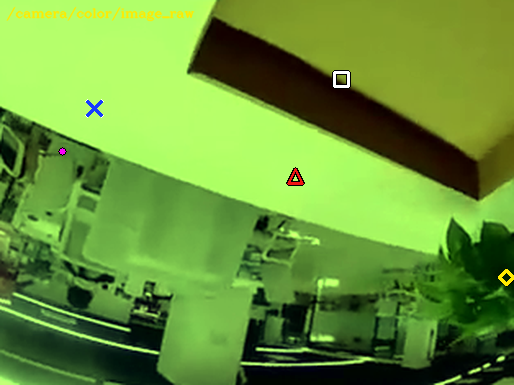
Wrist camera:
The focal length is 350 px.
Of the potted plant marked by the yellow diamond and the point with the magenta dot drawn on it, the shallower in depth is the potted plant marked by the yellow diamond.
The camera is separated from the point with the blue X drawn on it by 549 mm.
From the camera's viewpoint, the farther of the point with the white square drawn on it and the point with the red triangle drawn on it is the point with the red triangle drawn on it.
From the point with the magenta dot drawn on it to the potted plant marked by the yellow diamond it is 2783 mm.
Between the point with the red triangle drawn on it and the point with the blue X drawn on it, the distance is 407 mm.
